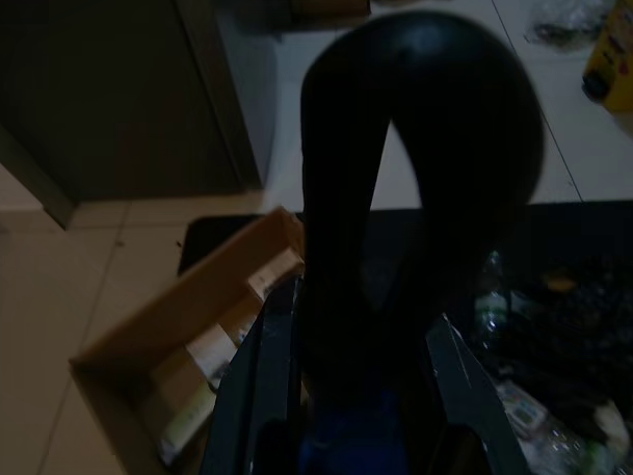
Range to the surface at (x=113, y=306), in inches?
Roughly 30.2 in from the viewpoint.
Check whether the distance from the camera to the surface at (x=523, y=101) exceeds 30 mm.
yes
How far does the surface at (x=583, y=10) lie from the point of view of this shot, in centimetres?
The depth is 126.2 cm.
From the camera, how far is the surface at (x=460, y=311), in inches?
Roughly 25.9 in from the viewpoint.
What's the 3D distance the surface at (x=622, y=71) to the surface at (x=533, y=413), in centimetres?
Just about 97.0 cm.
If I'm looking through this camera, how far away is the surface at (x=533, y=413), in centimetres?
About 55.2 cm.
